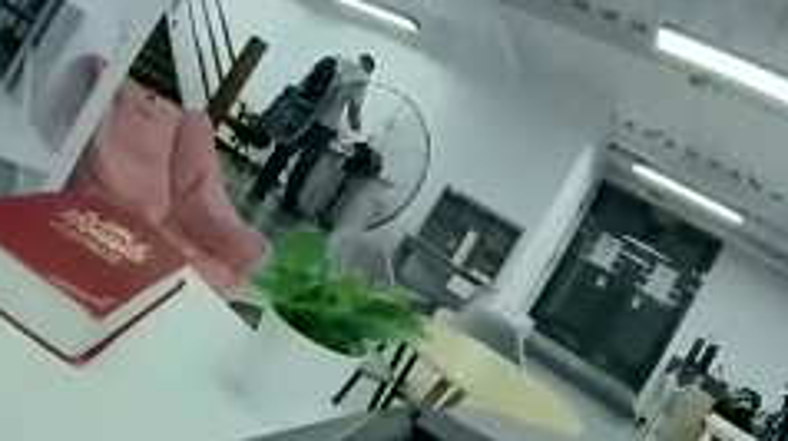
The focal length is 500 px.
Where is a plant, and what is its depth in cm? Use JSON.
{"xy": [332, 306], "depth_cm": 42.7}
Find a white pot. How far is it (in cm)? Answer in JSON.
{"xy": [286, 376], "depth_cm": 42.0}
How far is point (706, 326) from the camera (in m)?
4.337
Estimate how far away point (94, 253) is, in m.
0.414
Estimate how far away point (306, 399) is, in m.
0.439
